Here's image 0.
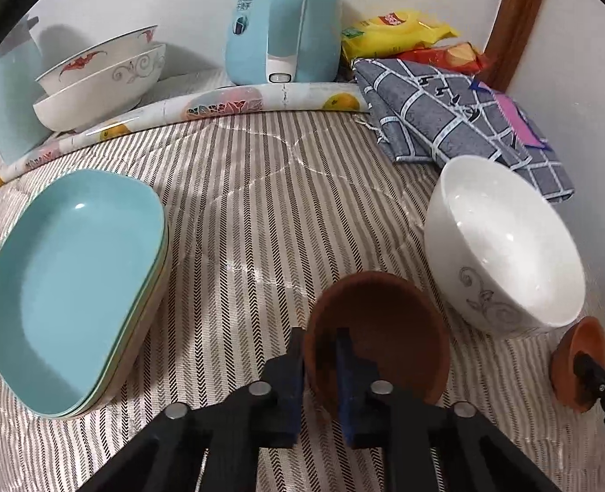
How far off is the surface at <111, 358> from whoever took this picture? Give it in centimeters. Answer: 8.1cm from the camera.
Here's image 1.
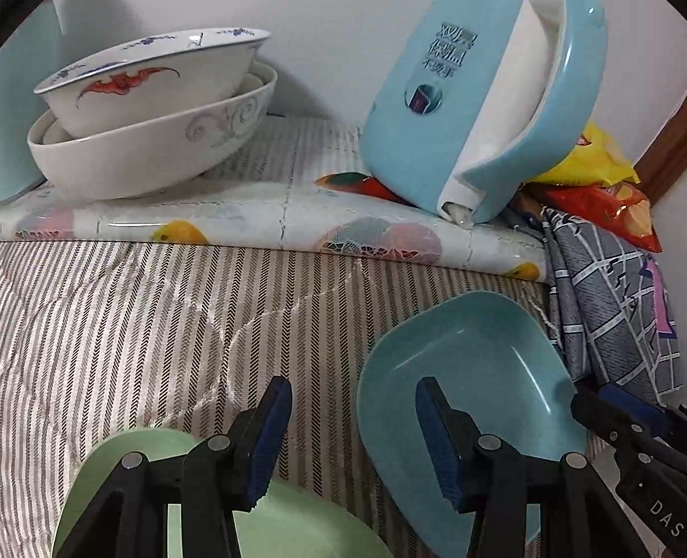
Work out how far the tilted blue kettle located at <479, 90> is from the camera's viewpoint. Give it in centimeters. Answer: Its depth is about 15.0cm.
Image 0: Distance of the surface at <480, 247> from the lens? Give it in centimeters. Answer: Looks like 15.6cm.
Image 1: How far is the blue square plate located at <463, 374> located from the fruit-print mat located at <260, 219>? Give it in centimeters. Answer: About 14.5cm apart.
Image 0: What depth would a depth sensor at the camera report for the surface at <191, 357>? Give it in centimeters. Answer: It's about 12.2cm away.
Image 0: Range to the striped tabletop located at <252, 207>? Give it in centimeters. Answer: The striped tabletop located at <252, 207> sits about 18.1cm away.
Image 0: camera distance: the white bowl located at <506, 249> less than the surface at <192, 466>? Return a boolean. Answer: False
